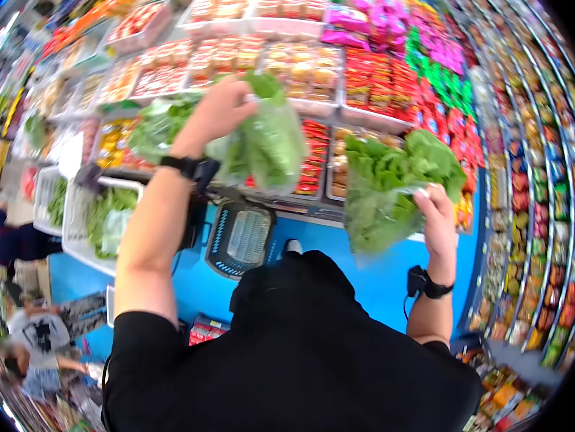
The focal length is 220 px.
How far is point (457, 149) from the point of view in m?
0.77

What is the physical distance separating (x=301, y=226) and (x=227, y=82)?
4.617 feet

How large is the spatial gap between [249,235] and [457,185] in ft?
4.65

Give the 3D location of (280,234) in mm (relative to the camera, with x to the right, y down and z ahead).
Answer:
(-50, 137, 1650)

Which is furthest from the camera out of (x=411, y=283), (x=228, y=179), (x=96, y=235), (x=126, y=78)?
(x=96, y=235)

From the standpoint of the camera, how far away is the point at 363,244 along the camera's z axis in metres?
0.47

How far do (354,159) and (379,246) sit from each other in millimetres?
215

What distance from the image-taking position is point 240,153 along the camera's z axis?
451 millimetres

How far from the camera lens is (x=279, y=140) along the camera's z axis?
0.44 m

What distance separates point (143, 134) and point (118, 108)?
44.4 centimetres

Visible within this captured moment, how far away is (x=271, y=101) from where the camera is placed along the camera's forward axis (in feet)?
1.30

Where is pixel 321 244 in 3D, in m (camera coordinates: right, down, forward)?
(0.253, 0.208, 1.622)

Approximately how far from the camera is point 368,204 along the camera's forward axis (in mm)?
446

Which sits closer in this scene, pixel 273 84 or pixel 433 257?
pixel 433 257

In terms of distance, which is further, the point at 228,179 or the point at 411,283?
the point at 228,179

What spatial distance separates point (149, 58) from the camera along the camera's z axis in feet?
2.13

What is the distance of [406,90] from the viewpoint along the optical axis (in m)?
0.65

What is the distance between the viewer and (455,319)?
1688 mm

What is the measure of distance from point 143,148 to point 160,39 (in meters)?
0.62

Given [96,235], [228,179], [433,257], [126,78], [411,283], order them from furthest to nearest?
[96,235]
[126,78]
[228,179]
[411,283]
[433,257]

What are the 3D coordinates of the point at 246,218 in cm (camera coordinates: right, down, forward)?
(-30.9, 2.0, 163.8)

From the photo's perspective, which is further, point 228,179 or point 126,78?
point 126,78

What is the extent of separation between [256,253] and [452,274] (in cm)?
142.6
